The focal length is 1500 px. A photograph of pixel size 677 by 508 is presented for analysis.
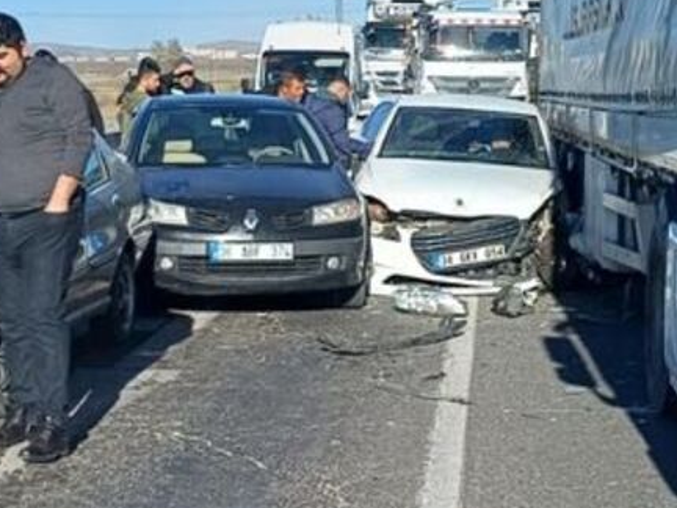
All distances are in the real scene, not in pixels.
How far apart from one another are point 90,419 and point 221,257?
9.11ft

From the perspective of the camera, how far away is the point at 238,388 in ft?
26.8

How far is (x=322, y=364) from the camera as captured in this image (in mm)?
8852

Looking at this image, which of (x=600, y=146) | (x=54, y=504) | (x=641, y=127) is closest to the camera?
(x=54, y=504)

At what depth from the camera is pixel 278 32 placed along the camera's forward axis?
96.2ft

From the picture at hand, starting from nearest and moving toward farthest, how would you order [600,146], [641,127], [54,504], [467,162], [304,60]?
1. [54,504]
2. [641,127]
3. [600,146]
4. [467,162]
5. [304,60]

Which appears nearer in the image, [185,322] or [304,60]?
[185,322]

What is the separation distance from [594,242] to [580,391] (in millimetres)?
2266

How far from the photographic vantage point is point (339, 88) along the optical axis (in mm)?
15152

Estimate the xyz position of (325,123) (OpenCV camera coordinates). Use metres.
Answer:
(-0.13, -1.24, 14.20)

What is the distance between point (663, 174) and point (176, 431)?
8.48ft

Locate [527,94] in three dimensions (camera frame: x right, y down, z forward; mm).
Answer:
(2828, -2392, 22616)

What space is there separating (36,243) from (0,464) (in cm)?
97

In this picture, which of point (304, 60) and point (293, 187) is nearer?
point (293, 187)

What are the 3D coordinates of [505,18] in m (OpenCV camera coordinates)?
(2.80, -3.97, 25.27)

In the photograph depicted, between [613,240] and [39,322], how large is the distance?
4.30m

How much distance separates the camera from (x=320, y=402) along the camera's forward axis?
7829 millimetres

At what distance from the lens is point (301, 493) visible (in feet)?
20.1

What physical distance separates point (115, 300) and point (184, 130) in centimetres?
256

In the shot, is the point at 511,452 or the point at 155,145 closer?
the point at 511,452

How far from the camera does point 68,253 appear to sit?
6.61 meters

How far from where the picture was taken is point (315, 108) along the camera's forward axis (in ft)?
48.0

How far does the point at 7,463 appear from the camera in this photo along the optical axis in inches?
258
